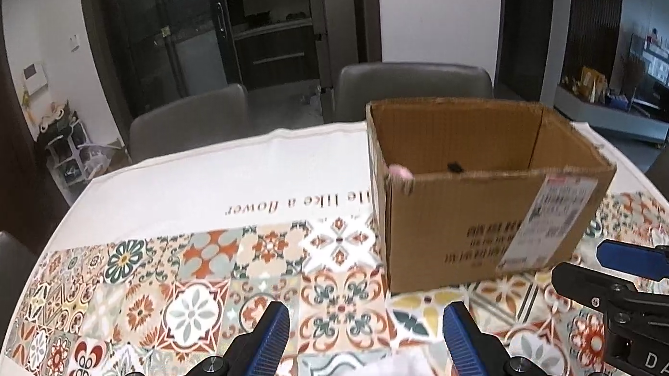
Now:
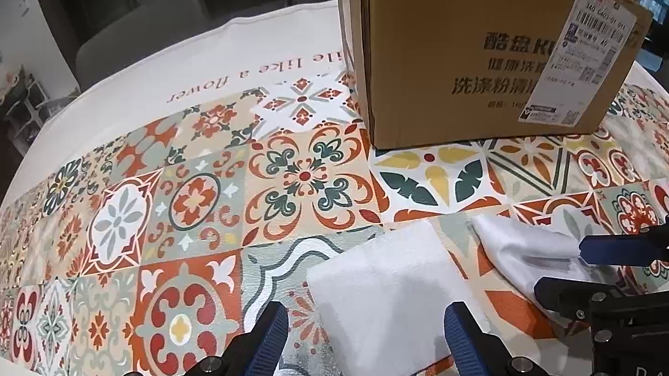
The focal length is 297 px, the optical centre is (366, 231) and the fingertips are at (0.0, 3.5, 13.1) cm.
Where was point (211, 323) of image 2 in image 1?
out of view
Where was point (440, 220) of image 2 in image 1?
[429, 347]
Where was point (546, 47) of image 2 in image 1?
[515, 225]
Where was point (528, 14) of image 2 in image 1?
[501, 208]
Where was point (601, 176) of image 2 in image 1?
[562, 303]
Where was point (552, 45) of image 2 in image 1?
[520, 222]
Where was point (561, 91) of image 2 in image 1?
[529, 247]
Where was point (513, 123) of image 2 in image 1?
[492, 272]
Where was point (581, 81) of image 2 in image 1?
[547, 237]
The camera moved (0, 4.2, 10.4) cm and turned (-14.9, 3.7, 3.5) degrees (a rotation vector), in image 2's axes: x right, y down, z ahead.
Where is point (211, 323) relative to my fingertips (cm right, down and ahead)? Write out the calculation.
In image 1: out of view, so can't triangulate
Depth ≈ 15.4 cm
Right of the camera ≈ -9.2 cm
Down from the camera ≈ 5.5 cm
Offset = (right, down, depth) - fingertips = (-9.2, 5.5, 15.4) - (0.0, 3.5, 13.1) = (-9.2, 2.0, 2.3) cm
Would the fingertips close on that exact spot? no
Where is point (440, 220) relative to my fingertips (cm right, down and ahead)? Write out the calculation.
In image 1: (429, 347)
Lens distortion: too large to triangulate
Depth ≈ 18.2 cm
Right of the camera ≈ 4.7 cm
Down from the camera ≈ -0.7 cm
Offset = (right, down, depth) - fingertips = (4.7, -0.7, 18.2) - (0.0, 3.5, 13.1) = (4.7, -4.2, 5.1) cm
Would the fingertips close on that exact spot? no
